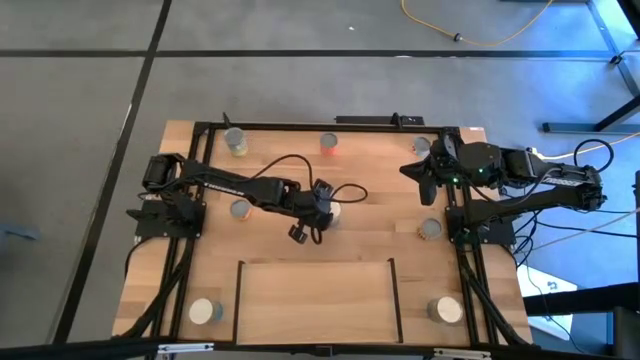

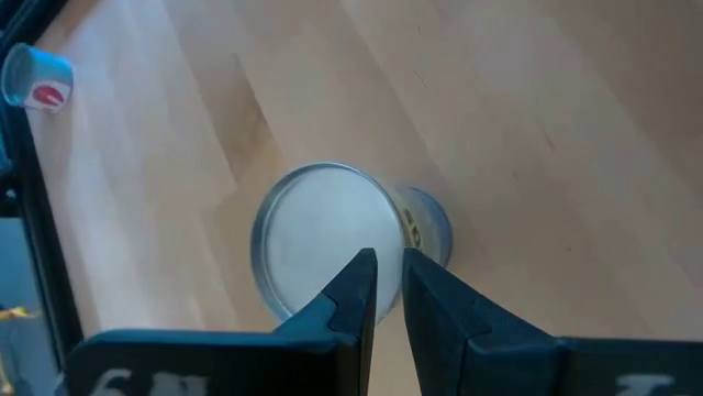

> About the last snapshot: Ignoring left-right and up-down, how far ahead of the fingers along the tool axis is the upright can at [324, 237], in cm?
2.7 centimetres
